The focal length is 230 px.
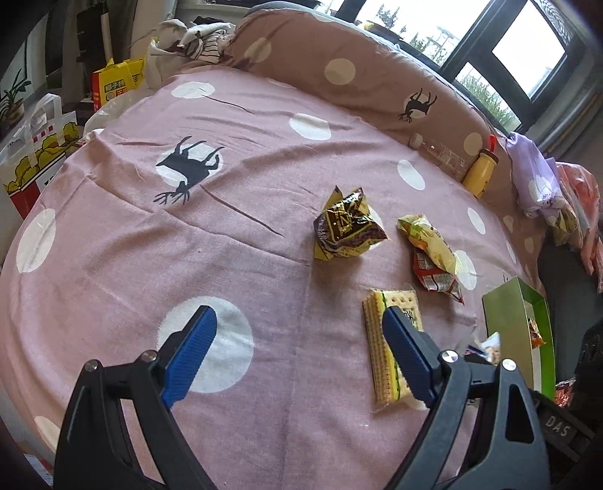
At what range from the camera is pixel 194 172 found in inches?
8.08

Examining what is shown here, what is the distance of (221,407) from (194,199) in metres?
0.17

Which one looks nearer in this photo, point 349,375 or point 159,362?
point 159,362

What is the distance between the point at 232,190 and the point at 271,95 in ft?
0.80

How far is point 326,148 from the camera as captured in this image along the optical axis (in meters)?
0.30

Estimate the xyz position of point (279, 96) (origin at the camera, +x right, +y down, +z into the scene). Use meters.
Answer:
(-0.040, -0.265, 0.345)

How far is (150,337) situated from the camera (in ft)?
0.41

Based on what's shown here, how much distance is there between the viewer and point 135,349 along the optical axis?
0.12 meters

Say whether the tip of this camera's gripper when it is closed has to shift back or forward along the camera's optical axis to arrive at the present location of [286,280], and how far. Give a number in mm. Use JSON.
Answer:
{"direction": "forward", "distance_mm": 59}

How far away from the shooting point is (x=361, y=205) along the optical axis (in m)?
0.21

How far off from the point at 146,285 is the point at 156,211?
0.214 ft

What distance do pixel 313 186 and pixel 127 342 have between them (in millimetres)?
236

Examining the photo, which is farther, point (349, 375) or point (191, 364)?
point (349, 375)

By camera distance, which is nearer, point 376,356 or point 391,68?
point 376,356

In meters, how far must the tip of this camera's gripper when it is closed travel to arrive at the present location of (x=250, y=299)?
0.06

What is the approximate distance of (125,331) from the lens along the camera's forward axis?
0.385ft

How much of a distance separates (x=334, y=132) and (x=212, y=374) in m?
0.36

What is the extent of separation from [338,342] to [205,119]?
29.9cm

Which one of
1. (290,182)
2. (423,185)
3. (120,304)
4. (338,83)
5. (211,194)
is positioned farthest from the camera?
(338,83)

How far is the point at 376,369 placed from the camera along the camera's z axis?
0.553 feet

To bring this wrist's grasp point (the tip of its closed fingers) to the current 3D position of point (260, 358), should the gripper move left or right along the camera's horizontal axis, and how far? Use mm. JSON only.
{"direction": "left", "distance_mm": 29}

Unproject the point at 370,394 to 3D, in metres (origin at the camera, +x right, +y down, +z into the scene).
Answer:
(0.057, 0.123, 0.158)

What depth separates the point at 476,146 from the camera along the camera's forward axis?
452 millimetres

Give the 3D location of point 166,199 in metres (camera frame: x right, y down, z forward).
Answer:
(-0.121, -0.042, 0.178)

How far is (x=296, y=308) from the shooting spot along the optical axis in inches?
7.07

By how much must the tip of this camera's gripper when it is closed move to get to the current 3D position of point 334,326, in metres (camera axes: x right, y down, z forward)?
(0.028, 0.032, 0.052)

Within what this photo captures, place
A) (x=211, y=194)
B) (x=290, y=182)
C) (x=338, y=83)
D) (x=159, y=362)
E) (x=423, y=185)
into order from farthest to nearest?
(x=338, y=83)
(x=423, y=185)
(x=290, y=182)
(x=211, y=194)
(x=159, y=362)
